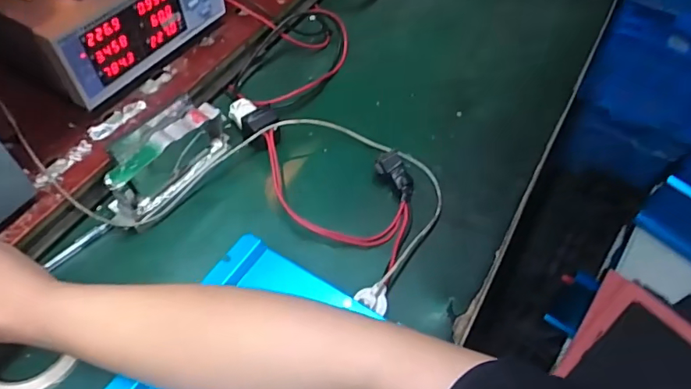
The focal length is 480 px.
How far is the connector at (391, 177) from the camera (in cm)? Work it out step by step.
Edges: (377, 158), (409, 201)
Physical span ≈ 5.8 cm
Span in the image = √((409 − 377)² + (201 − 158)²) = 54 px
Depth = focal length × physical span / span in the image = 480 × 5.8 / 54 = 51.6 cm
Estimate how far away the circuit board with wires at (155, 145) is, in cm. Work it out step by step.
Edges: (108, 204), (223, 121)
Physical span ≈ 14.8 cm
Span in the image = √((223 − 108)² + (204 − 121)²) = 142 px
Depth = focal length × physical span / span in the image = 480 × 14.8 / 142 = 50.0 cm
